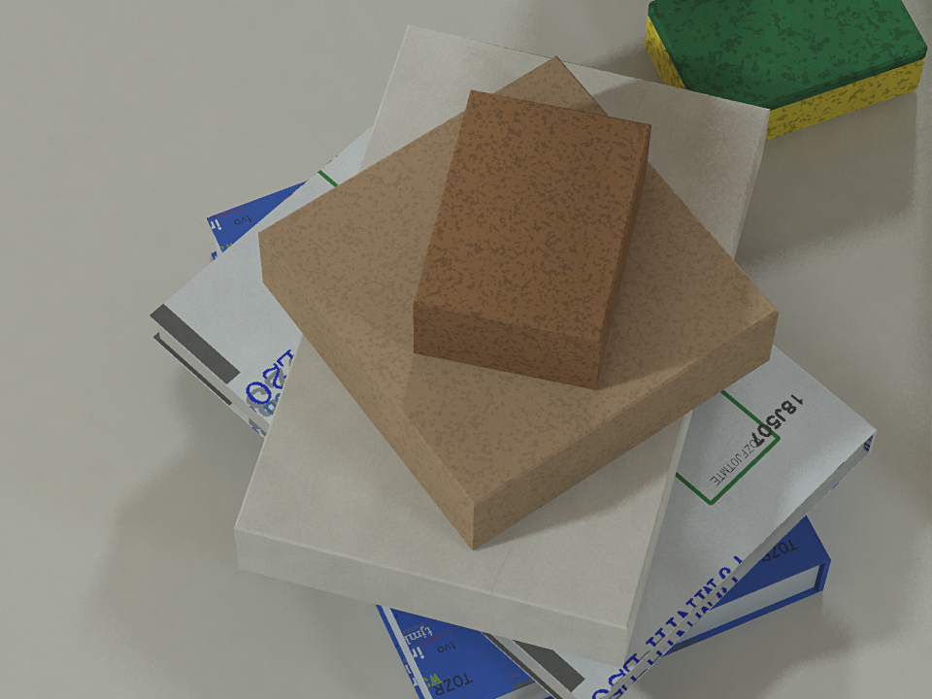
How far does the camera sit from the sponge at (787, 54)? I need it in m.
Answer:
1.096 m.
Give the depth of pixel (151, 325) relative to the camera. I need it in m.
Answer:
1.072 m.
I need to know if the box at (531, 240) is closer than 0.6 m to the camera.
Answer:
No.
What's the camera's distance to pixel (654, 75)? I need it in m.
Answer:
1.123 m.
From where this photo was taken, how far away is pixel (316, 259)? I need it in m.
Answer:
0.964 m.
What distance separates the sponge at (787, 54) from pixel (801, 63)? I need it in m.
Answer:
0.006 m.
